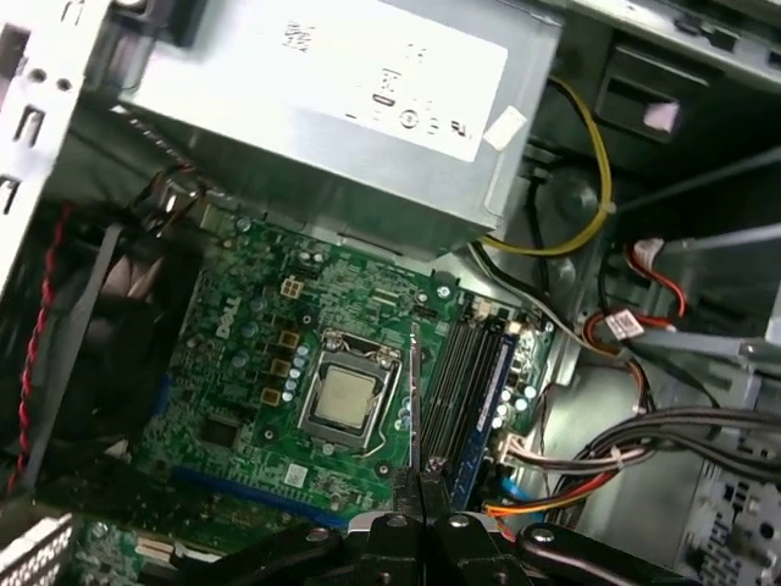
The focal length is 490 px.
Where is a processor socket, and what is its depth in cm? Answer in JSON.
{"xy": [350, 390], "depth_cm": 29.9}
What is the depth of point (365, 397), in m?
0.300
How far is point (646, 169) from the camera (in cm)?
30.3
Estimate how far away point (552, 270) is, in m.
0.328
